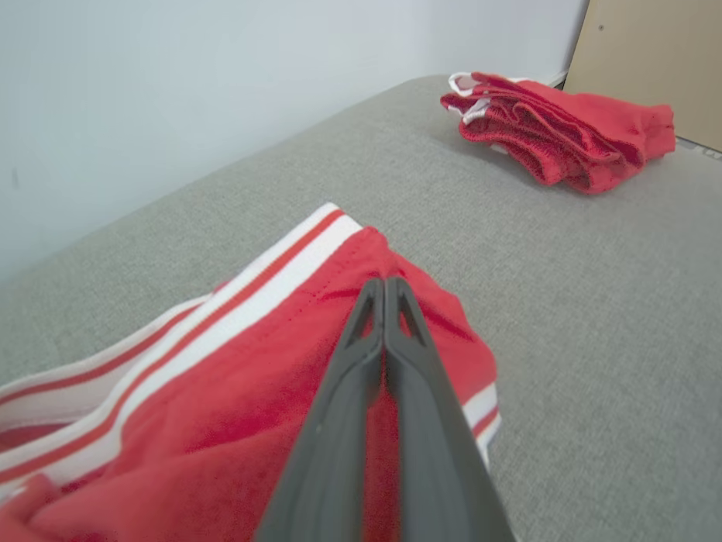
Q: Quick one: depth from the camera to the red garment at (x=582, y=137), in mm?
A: 254 mm
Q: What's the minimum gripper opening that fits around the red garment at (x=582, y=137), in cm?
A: 7.2 cm
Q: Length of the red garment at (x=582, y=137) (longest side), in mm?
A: 167 mm
